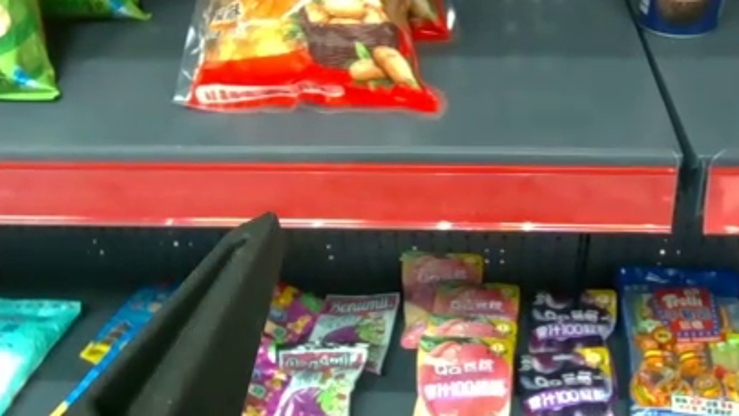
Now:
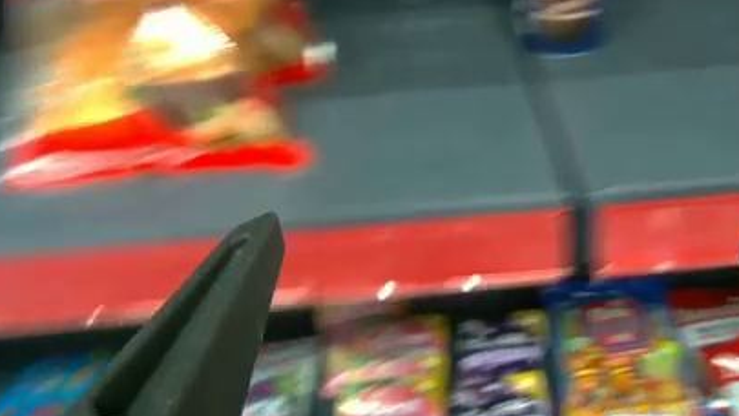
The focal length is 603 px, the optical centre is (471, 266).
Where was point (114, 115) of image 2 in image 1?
[279, 52]
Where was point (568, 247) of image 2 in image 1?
[673, 203]
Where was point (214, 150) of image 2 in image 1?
[362, 90]
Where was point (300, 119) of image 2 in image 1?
[432, 72]
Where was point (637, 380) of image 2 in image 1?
[705, 366]
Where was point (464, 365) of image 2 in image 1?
[536, 334]
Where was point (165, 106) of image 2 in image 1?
[324, 46]
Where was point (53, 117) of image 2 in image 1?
[230, 49]
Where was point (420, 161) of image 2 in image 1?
[544, 116]
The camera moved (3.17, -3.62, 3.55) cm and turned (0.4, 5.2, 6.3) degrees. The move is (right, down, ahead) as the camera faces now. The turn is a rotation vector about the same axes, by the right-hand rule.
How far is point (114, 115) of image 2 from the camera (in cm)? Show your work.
Match in image 1: (279, 52)
Lens distortion: small
Without the rotation = (279, 52) rotated by (-0.4, -5.2, -6.3) degrees = (194, 75)
Disparity in x = 194 − 114 = 80 px
Pixels from centre = 194 − 471 = -277 px
Depth = (focal length × move right − pixels from centre × move ahead) / disparity = (603 × 3.17 − (-277) × 3.55) / 80 = (1911.51 − (-983.35)) / 80 = 2894.86 / 80 = 36.2 cm
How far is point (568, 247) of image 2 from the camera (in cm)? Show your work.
Match in image 1: (673, 203)
Lens distortion: small
Without the rotation = (673, 203) rotated by (-0.4, -5.2, -6.3) degrees = (606, 191)
Disparity in y = 191 − 247 = -56 px
Pixels from centre = 191 − 266 = -75 px
Depth = (focal length × move down − pixels from centre × move ahead) / disparity = (603 × (-3.62) − (-75) × 3.55) / (-56) = (-2182.86 − (-266.25)) / (-56) = -1916.61 / (-56) = 34.2 cm
